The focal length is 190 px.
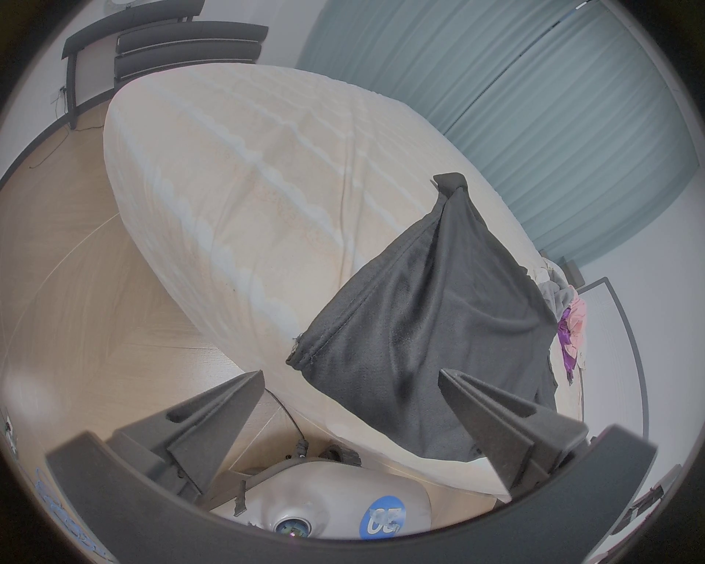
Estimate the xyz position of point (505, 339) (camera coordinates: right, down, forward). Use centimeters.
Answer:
(20.7, 7.8, 20.7)

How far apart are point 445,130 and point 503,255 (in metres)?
1.44

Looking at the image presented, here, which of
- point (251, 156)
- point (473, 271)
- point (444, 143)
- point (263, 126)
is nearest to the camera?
point (251, 156)

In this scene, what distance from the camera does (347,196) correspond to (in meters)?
0.17

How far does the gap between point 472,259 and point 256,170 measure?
0.907ft

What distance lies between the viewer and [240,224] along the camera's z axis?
112 millimetres

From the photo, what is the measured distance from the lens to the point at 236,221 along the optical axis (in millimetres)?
112

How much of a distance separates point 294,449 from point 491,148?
1.96m

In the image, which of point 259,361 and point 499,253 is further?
point 499,253

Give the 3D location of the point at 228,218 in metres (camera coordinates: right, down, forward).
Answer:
(-0.082, -0.042, 0.110)

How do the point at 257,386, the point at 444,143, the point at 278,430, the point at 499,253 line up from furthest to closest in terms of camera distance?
the point at 444,143, the point at 278,430, the point at 499,253, the point at 257,386

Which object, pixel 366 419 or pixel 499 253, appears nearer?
pixel 366 419

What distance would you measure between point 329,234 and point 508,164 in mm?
1727

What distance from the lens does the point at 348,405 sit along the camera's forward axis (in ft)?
0.35

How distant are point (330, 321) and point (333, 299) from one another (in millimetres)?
14

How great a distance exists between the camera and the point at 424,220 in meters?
0.22

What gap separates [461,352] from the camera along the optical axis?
0.15 metres

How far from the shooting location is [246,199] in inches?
4.73

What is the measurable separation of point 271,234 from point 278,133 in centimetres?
13.7

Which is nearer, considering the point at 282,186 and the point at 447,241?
the point at 282,186

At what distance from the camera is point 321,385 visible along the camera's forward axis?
104 mm

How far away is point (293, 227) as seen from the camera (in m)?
0.13

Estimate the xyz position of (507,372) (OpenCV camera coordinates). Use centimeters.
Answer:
(19.2, 11.3, 18.0)
